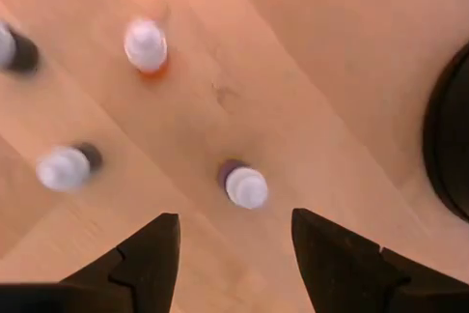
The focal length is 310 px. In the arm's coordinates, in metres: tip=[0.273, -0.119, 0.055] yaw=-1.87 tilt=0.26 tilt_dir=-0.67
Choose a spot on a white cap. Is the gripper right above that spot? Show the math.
White cap: at (245, 183)
Going straight down, the gripper lands at: (214, 186)
Error right in the image: about 0.012 m
Error up in the image: about 0.007 m
Image right, in the arm's axes = (cos(yaw), sin(yaw)) = (cos(-1.87), sin(-1.87)) = (-0.295, -0.956)
Image up, in the arm's axes = (-sin(yaw), cos(yaw)) = (0.956, -0.295)
Move = error right * image right + error up * image up = 0.012 * (-0.295, -0.956) + 0.007 * (0.956, -0.295) = (0.003, -0.014) m
Target = tip + move = (0.273, -0.119) + (0.003, -0.014) = (0.276, -0.133) m
Distance to move = sqrt(0.003^2 + (-0.014)^2) = 0.014 m
Lined up (within 0.02 m)? 0.014 < 0.02, so yes
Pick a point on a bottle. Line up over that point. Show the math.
Bottle: at (67, 166)
Going straight down, the gripper lands at: (214, 186)
Error right in the image: about -0.066 m
Error up in the image: about 0.015 m
Image right, in the arm's axes = (cos(yaw), sin(yaw)) = (cos(-1.87), sin(-1.87)) = (-0.295, -0.956)
Image up, in the arm's axes = (-sin(yaw), cos(yaw)) = (0.956, -0.295)
Move = error right * image right + error up * image up = -0.066 * (-0.295, -0.956) + 0.015 * (0.956, -0.295) = (0.034, 0.059) m
Target = tip + move = (0.273, -0.119) + (0.034, 0.059) = (0.307, -0.060) m
Distance to move = sqrt(0.034^2 + 0.059^2) = 0.068 m
Lined up before the move (within 0.02 m)? 0.068 >= 0.02, so no
